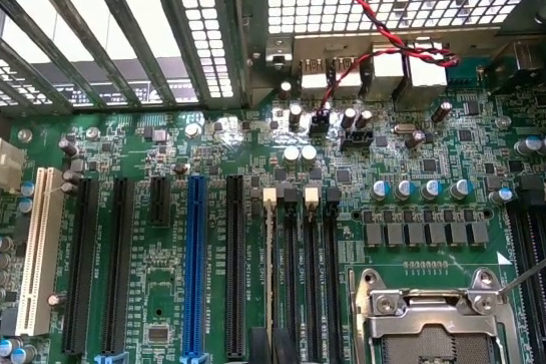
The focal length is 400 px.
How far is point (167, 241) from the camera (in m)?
0.213
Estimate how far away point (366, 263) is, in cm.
20.1
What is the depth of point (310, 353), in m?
0.191
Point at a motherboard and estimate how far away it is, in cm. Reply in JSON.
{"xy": [213, 225], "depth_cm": 21.3}
